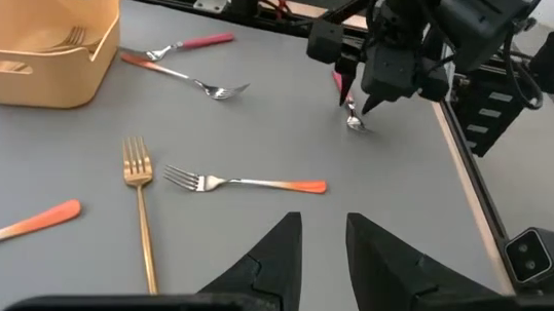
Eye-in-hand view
### Estimate the camera's range to the point at (20, 292). Report lengths in mm. No need to be exact.
258 millimetres

### What distance is the point at (523, 207) from the camera at in mm? No need to be exact.
1628 millimetres

### What's the camera depth reading for the point at (255, 89) in mm? No need to be exact.
485 millimetres

### the depth at the point at (409, 87) in mm? No need to be exact.
352 millimetres

### For this image, determine the depth of the point at (547, 238). Report lengths in mm. No need to be exact.
298 millimetres

### what is distance of the point at (552, 107) to the camera
Report lengths in mm. No need to be exact.
2403 millimetres

### Say the depth of the point at (347, 283). Report lengths in mm. No need to be exact.
297 millimetres

